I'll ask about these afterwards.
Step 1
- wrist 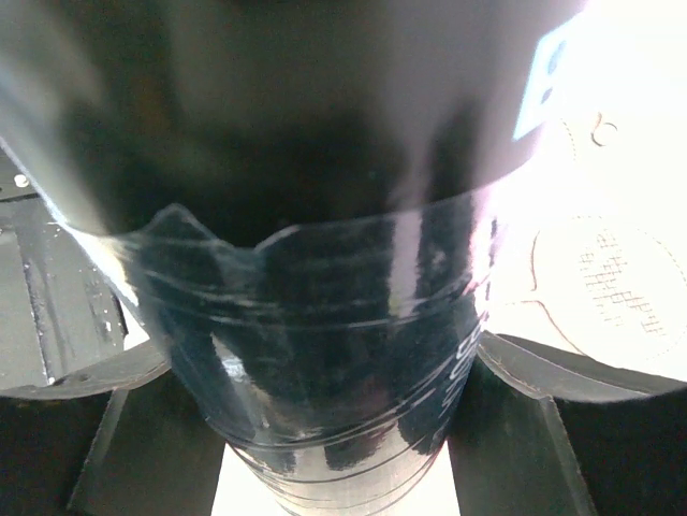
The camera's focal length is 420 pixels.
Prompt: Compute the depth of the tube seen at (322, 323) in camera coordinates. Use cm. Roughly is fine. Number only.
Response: 6

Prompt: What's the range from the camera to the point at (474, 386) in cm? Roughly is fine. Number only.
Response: 10

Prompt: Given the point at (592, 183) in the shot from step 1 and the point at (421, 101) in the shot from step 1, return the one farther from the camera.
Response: point at (592, 183) in the shot from step 1

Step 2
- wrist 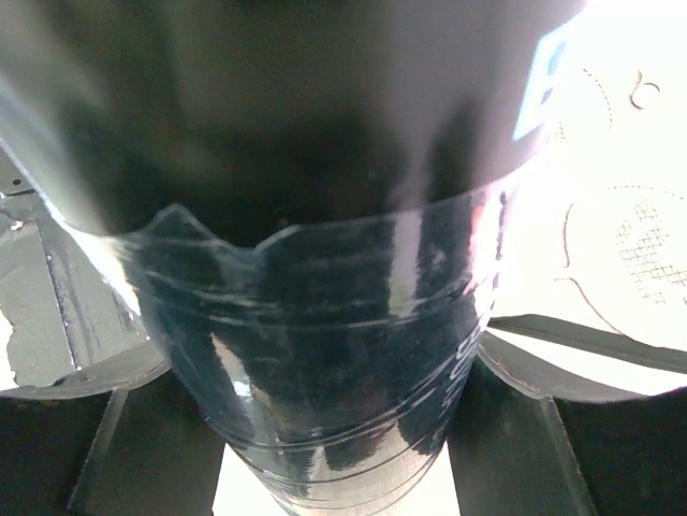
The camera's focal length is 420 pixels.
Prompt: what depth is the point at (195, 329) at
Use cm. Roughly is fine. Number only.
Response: 6

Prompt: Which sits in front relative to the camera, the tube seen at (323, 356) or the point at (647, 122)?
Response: tube seen at (323, 356)

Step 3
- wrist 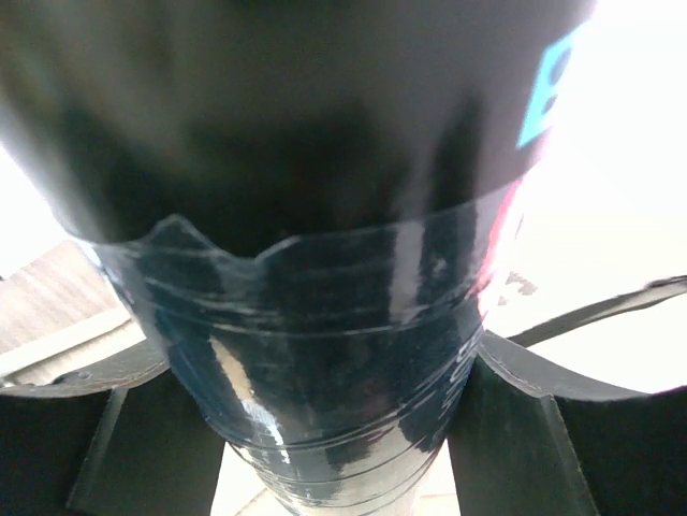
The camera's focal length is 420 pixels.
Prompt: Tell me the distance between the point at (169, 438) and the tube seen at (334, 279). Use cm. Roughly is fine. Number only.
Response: 6

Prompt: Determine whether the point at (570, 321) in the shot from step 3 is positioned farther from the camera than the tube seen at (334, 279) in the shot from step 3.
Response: yes

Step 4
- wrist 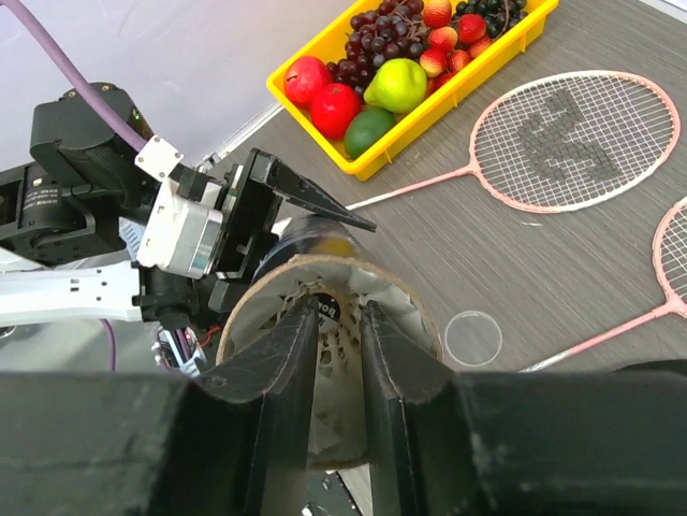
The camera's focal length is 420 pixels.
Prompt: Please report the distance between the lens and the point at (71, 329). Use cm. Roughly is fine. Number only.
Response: 71

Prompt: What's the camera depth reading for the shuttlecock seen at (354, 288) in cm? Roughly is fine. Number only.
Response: 15

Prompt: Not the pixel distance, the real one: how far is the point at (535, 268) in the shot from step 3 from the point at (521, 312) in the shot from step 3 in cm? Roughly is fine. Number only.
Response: 9

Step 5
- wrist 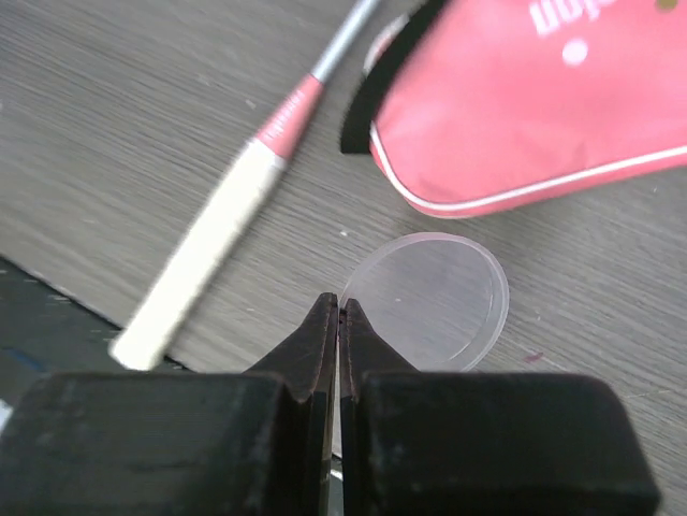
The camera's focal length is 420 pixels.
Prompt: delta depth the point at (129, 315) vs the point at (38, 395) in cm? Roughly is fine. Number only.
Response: 25

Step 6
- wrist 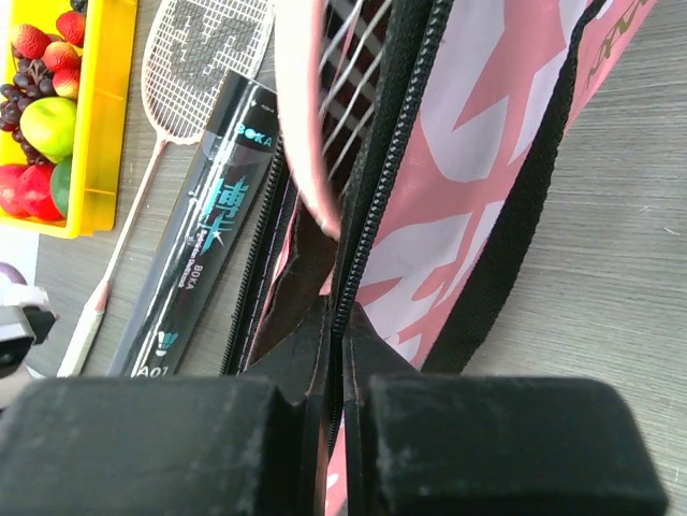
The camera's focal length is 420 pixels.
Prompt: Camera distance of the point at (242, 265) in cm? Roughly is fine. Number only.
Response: 43

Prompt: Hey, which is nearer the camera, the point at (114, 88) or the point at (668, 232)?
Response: point at (668, 232)

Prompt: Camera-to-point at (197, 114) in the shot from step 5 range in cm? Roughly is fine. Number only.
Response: 26

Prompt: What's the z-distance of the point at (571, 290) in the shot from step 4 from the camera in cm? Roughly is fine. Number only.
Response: 48

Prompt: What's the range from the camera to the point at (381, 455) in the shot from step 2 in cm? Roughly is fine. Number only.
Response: 9

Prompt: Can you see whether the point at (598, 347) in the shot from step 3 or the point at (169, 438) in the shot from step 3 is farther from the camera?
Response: point at (598, 347) in the shot from step 3

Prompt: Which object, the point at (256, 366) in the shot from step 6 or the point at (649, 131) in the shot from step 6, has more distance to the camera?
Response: point at (649, 131) in the shot from step 6

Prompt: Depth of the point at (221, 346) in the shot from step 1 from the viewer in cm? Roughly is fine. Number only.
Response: 6

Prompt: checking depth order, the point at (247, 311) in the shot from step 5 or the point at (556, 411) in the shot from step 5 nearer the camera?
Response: point at (556, 411) in the shot from step 5

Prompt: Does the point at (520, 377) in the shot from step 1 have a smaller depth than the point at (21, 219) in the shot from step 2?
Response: yes

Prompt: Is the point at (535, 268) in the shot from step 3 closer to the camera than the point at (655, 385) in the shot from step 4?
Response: no

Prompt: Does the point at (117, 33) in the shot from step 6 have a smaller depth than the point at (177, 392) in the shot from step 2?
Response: no

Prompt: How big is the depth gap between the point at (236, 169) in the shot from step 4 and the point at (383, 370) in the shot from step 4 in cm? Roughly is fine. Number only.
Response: 21

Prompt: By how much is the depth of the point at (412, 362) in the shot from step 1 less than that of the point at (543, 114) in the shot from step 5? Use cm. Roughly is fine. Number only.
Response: 13

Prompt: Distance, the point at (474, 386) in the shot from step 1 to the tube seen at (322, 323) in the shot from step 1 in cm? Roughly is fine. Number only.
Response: 6

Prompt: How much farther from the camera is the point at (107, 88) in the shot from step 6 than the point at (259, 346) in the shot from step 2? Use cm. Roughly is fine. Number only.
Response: 47

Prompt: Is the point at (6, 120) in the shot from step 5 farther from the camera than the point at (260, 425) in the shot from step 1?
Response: yes

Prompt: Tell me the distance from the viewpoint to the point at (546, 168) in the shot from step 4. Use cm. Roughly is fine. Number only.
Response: 53

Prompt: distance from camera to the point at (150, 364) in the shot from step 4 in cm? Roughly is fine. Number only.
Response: 64

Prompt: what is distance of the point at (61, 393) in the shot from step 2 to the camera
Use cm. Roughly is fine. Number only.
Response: 6

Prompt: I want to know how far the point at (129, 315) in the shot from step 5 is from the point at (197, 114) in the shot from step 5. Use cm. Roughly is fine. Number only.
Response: 14

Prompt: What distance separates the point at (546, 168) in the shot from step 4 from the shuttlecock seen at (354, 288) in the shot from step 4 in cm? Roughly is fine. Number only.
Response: 48

